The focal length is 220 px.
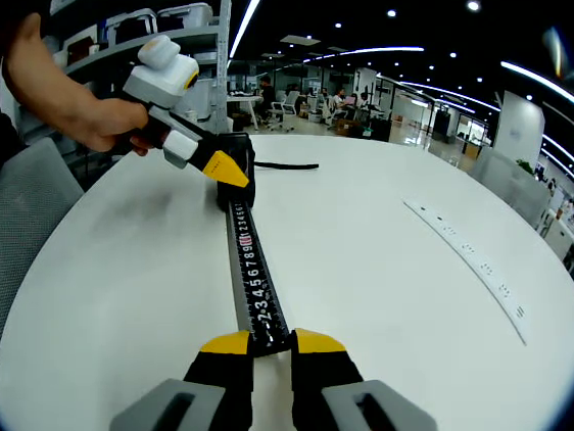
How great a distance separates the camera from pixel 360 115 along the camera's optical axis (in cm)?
426.4

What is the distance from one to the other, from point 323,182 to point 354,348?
0.888 feet

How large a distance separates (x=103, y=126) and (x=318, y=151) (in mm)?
452

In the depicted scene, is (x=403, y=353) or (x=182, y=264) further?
(x=182, y=264)

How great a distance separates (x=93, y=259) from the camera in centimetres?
16.3

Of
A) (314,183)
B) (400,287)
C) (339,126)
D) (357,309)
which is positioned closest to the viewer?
(357,309)

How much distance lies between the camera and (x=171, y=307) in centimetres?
14.0

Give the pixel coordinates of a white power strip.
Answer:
(471, 255)

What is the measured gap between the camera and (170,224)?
0.752ft

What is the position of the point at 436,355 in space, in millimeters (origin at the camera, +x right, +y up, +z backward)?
(123, -109, -114)

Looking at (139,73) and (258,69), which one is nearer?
(139,73)

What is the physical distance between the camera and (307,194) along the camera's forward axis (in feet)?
1.02

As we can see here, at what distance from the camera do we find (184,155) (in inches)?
7.83

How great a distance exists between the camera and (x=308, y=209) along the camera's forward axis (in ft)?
0.91

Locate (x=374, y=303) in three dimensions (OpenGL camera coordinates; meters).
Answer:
(0.075, -0.073, -0.161)

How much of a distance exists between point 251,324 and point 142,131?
0.22 metres

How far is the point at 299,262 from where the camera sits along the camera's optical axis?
0.20m

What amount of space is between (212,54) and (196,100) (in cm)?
100.6

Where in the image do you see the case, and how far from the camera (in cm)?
(239, 166), 23.4 cm
